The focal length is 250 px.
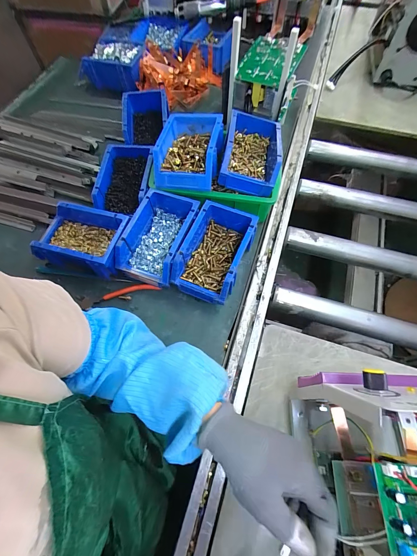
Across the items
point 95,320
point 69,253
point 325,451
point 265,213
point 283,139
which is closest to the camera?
point 95,320

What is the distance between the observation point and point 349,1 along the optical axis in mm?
977

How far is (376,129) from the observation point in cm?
67.1

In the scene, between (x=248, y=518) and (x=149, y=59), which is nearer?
(x=248, y=518)

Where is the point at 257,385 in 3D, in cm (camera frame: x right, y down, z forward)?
(7.9, 17.5, 41.2)

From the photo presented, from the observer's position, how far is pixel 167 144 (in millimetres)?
474

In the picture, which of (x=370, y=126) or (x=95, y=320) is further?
(x=370, y=126)

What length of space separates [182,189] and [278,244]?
22.3 centimetres

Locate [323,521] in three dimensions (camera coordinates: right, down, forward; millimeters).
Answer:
(99, 209, 218)

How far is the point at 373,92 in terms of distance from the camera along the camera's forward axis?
720 mm

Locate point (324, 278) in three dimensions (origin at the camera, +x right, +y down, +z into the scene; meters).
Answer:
(0.611, 0.001, 1.335)

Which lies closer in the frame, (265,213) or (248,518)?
(248,518)

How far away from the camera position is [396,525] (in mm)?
189

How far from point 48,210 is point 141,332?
35.8 cm

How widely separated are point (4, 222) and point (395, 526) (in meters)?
0.720

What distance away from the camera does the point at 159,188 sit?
470 mm

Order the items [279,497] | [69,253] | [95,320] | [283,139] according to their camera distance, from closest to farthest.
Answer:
[279,497] < [95,320] < [69,253] < [283,139]

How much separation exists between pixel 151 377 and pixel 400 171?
78.0 cm

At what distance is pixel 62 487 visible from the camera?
0.643ft

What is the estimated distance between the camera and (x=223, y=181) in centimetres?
45.0

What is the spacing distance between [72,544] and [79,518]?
15 millimetres

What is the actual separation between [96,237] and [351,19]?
1.134m

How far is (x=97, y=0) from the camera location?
4.960 feet
